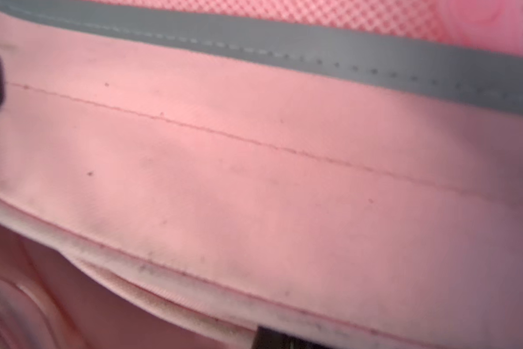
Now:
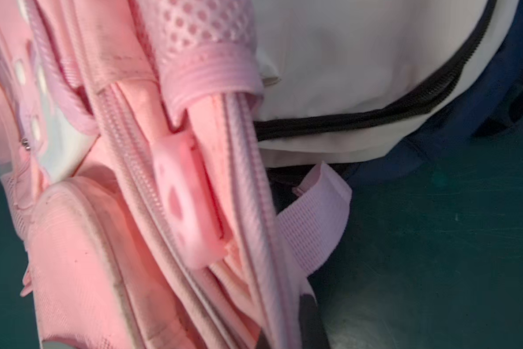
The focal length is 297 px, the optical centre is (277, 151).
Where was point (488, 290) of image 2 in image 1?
out of view
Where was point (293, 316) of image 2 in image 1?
moved
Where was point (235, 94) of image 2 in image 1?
moved
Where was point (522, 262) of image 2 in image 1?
out of view
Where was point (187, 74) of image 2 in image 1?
moved
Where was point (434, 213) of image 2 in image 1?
out of view
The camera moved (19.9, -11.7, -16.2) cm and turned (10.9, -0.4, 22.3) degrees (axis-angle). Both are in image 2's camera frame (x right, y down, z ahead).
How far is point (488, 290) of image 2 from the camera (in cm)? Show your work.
Match in image 1: out of view, so can't triangulate
Estimated depth ≈ 23.9 cm
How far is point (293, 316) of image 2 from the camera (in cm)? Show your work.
Match in image 1: it moved, so can't triangulate
Estimated depth ≈ 7.8 cm
